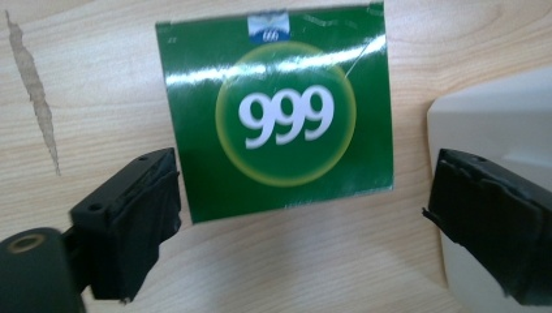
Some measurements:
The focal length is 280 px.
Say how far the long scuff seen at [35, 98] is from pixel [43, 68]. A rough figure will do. roughly 2 cm
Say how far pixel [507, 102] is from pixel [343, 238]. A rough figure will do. roughly 13 cm
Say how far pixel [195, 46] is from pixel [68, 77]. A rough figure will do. roughly 11 cm
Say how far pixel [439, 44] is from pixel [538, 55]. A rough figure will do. roughly 8 cm
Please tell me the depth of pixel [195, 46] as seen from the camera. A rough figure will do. roughly 10 cm
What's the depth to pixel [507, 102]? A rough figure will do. roughly 13 cm
